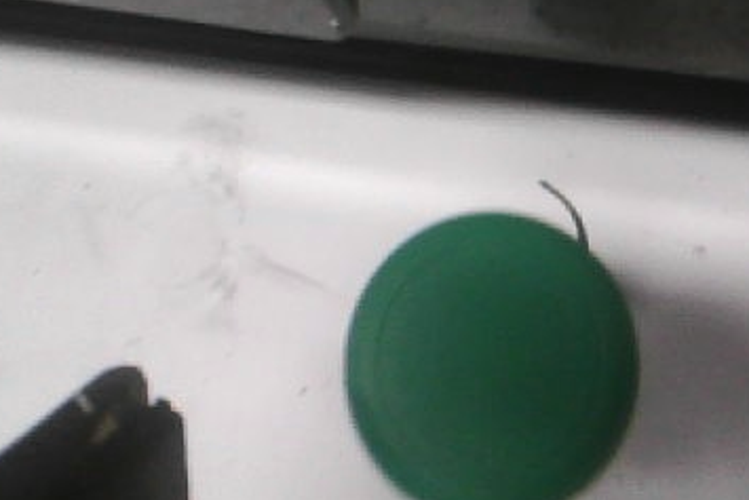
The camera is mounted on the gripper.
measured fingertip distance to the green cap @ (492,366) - 1.8cm.
